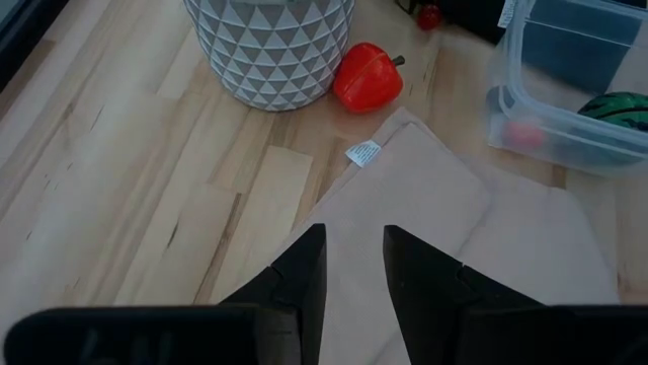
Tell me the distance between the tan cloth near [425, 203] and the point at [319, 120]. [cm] Somewhere around 12.4 cm.
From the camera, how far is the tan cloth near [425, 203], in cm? The depth is 28.0 cm.
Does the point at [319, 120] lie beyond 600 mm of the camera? no
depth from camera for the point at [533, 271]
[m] It's 0.271 m away.
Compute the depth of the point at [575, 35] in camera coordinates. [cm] Estimated at 29.3 cm.
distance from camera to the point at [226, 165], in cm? It's about 29.1 cm away.
